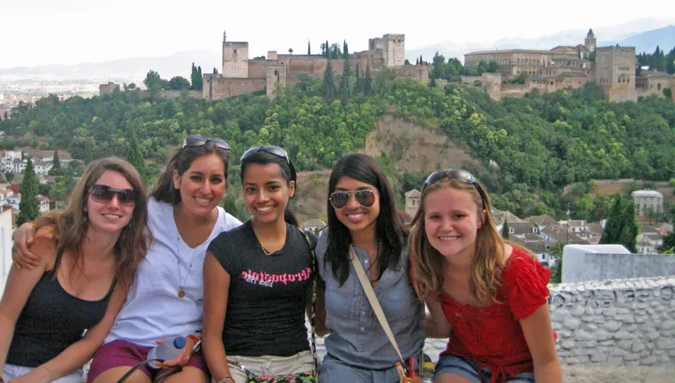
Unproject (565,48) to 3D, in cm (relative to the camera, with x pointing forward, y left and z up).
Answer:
(5388, -1830, 1148)

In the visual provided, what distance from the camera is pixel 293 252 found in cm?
307

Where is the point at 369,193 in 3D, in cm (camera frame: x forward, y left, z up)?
(297, -14, -1)

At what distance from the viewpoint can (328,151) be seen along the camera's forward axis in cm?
3388

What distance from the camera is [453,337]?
3041 millimetres

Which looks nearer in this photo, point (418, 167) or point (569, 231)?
point (569, 231)

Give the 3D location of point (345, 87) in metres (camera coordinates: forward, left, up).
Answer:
(39.81, -0.48, 6.15)

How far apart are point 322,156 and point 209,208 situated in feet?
100

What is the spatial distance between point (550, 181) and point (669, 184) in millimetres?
6202

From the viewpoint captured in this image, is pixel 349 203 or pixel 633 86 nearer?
pixel 349 203

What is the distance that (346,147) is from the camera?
34.5 metres

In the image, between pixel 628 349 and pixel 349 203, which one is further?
pixel 628 349

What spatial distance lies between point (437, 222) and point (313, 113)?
3491 centimetres

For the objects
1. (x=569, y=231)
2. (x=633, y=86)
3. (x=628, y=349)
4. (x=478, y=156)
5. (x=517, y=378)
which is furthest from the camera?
(x=633, y=86)

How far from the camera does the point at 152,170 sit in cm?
3183

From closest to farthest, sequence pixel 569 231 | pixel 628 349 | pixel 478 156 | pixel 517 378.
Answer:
pixel 517 378
pixel 628 349
pixel 569 231
pixel 478 156

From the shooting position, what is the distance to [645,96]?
46.2 m

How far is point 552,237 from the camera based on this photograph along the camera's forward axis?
23672 millimetres

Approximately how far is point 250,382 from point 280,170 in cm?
95

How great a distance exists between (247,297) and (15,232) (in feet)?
3.58

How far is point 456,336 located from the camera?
3.01 metres

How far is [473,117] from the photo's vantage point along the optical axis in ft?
123

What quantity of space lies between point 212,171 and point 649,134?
41.9 metres
